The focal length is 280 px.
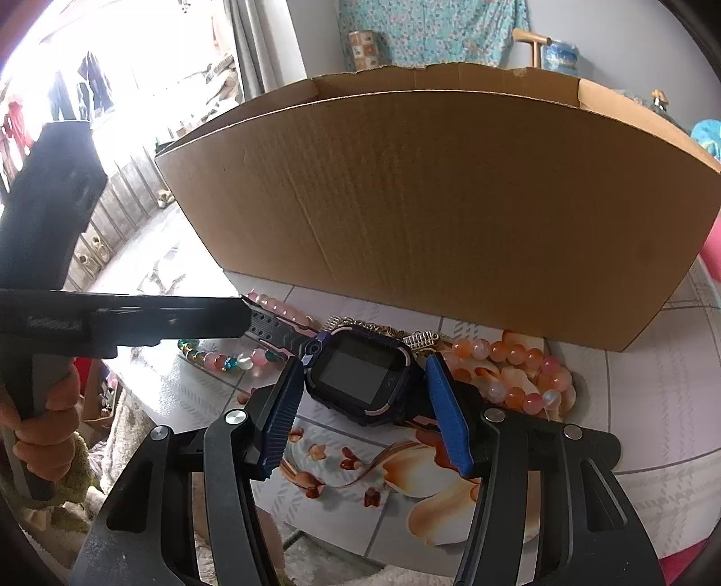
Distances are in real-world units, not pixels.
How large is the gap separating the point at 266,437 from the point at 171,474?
0.032 m

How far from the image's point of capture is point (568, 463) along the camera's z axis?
0.155 feet

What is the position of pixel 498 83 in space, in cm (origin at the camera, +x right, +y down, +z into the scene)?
(13.0, -21.3, 19.2)

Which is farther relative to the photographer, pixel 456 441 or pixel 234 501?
pixel 456 441

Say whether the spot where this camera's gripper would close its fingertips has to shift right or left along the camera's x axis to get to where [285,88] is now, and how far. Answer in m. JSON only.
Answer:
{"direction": "left", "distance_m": 0.090}

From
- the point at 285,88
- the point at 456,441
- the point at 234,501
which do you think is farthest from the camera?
the point at 285,88

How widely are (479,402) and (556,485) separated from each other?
3.9 cm

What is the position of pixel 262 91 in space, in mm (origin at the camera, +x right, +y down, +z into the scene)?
(-707, -1362, 1355)

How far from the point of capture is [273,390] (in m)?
0.089

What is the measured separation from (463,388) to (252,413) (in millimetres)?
71

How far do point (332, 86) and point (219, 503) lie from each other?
370 millimetres

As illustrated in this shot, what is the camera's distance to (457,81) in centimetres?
21.1

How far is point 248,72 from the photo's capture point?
1205 millimetres

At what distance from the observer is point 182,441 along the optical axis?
0.203ft

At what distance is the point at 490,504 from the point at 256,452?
0.198ft

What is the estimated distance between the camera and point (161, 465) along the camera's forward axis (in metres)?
0.047

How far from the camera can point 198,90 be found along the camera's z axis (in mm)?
1192

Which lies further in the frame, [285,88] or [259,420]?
[285,88]

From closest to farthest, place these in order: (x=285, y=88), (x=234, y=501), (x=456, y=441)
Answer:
1. (x=234, y=501)
2. (x=456, y=441)
3. (x=285, y=88)

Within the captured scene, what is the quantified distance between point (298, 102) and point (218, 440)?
31.4 centimetres

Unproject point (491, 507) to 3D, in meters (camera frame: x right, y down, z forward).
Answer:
(0.026, 0.045, 0.042)

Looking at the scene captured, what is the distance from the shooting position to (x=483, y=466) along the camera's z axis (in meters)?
0.058

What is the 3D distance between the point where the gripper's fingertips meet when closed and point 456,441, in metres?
0.064

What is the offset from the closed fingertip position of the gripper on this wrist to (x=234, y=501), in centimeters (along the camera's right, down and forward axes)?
(-3.1, 0.9, -8.6)

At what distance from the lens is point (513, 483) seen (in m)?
0.046

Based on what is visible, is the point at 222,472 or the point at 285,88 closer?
the point at 222,472
